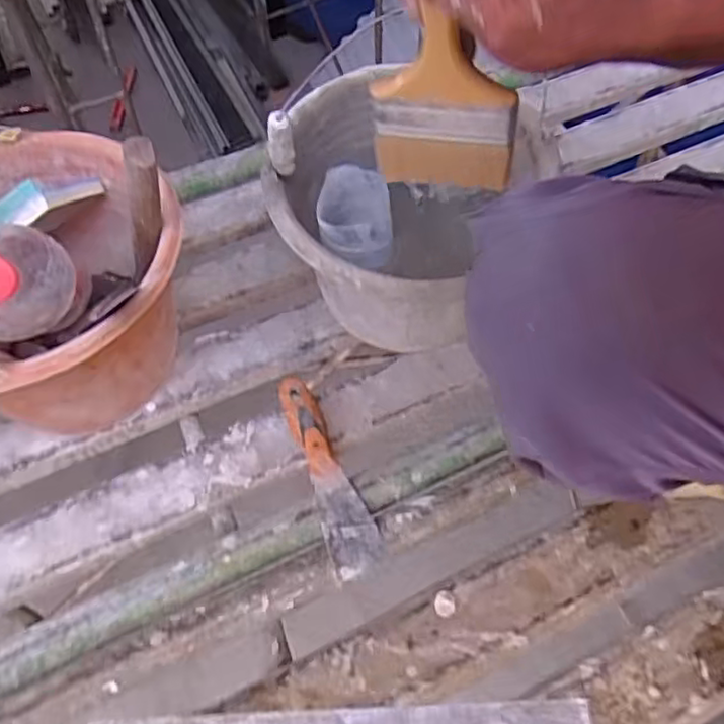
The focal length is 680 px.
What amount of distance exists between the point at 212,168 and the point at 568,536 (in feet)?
2.02

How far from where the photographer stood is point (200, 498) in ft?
2.17

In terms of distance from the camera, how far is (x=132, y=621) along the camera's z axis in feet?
2.05

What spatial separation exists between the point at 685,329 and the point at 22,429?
2.069 feet

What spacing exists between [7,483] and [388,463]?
0.37m

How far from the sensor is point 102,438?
70.3cm

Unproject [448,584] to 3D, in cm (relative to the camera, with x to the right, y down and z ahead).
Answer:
(7.5, 18.9, 61.6)

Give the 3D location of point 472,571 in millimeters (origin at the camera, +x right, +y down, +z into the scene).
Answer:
(97, 180, 620)

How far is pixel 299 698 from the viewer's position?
0.57 meters

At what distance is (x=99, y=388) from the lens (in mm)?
626

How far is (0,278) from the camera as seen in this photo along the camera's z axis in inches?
17.51

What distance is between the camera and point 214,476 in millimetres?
672

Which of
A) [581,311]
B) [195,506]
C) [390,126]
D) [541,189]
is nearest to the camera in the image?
[581,311]

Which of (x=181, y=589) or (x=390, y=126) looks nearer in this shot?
(x=390, y=126)

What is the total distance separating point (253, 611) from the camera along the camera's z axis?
61.3 centimetres

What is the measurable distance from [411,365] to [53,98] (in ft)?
6.22

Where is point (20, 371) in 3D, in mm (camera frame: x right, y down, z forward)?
(-254, 4, 515)

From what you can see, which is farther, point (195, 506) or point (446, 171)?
point (195, 506)

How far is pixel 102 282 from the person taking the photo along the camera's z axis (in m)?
0.77

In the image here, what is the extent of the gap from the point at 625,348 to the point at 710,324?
4.0 cm

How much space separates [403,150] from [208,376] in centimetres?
35.9

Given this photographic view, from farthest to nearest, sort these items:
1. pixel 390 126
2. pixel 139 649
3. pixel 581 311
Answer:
pixel 139 649
pixel 390 126
pixel 581 311

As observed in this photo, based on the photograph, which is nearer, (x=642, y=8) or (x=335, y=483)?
(x=642, y=8)
